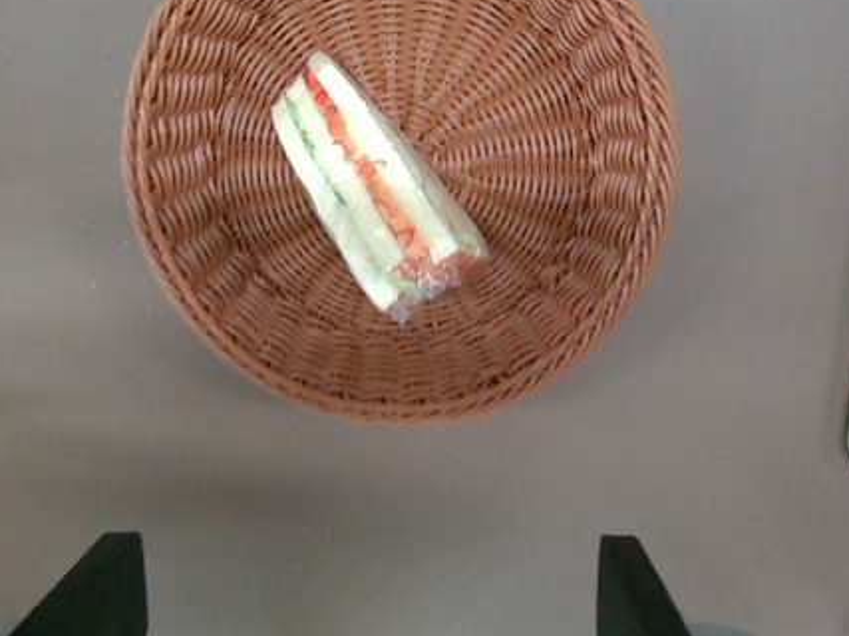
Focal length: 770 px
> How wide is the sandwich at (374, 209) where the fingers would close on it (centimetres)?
The true width of the sandwich at (374, 209) is 5.6 cm.
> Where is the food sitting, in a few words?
Inside the round basket
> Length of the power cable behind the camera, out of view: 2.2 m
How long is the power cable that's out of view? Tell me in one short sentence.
The power cable is 2.2 m long.
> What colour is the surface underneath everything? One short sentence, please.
The surface is grey.
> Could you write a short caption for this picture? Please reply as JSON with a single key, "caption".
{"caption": "A lone wrapped sandwich waiting to be picked up"}
